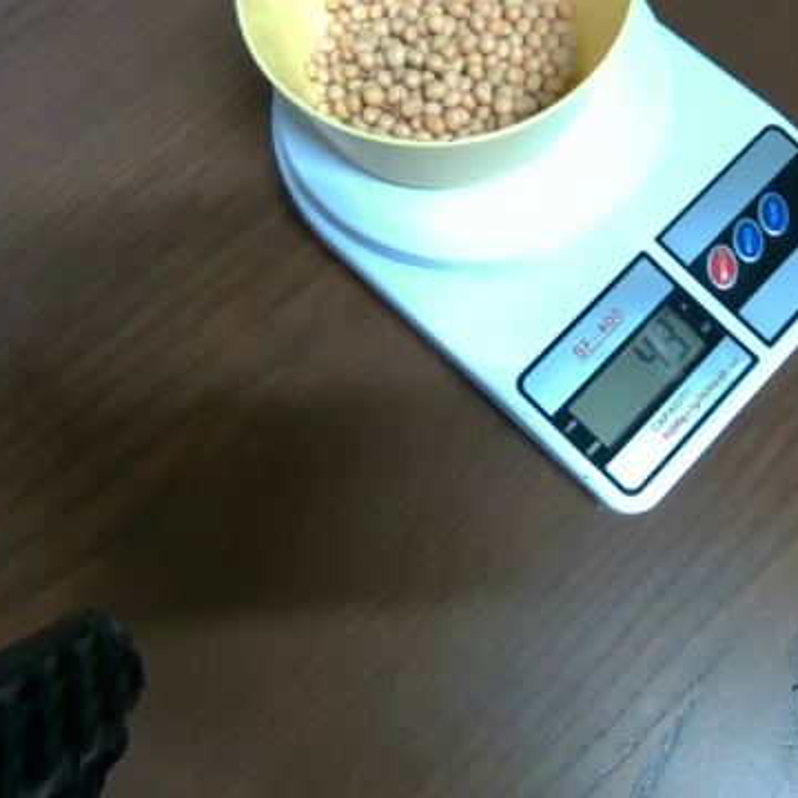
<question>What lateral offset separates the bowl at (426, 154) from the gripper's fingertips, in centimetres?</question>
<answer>1.4 cm to the left.</answer>
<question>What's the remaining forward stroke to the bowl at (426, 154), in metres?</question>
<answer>About 0.137 m, forward only.</answer>
